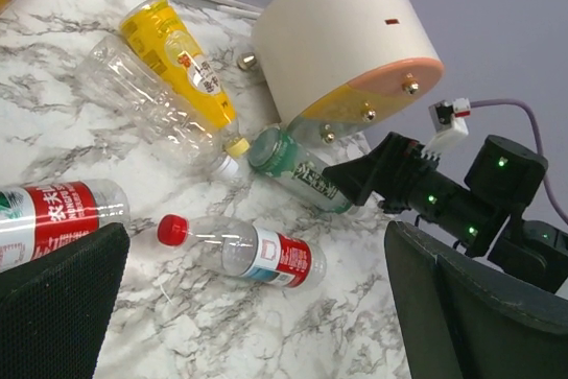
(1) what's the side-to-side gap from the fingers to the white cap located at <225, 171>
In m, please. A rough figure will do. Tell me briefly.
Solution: Estimate: 0.05 metres left.
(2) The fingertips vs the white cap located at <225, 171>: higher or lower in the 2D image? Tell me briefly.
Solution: The fingertips are lower in the 2D image.
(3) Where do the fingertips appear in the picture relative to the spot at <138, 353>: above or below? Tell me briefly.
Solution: In the picture, the fingertips are above the spot at <138, 353>.
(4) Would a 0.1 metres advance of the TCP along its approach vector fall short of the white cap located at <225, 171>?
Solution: Yes.
